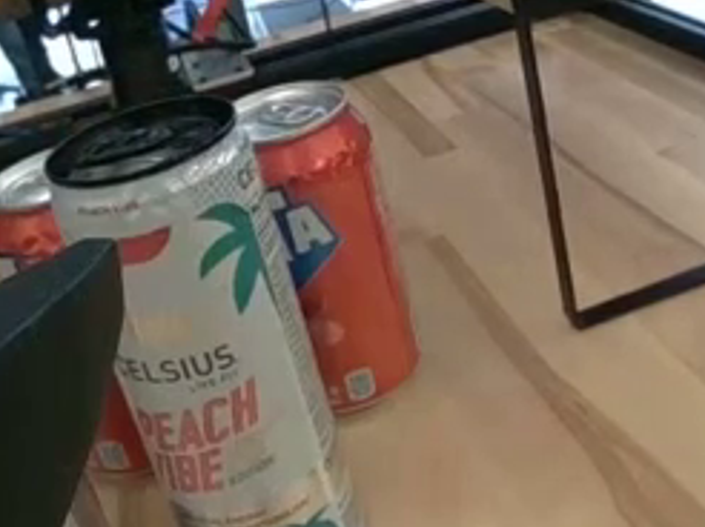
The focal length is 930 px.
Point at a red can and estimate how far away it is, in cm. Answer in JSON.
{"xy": [308, 133], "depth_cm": 32.9}
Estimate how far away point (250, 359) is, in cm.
25.2
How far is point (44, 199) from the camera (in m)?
0.322
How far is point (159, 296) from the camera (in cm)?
23.7
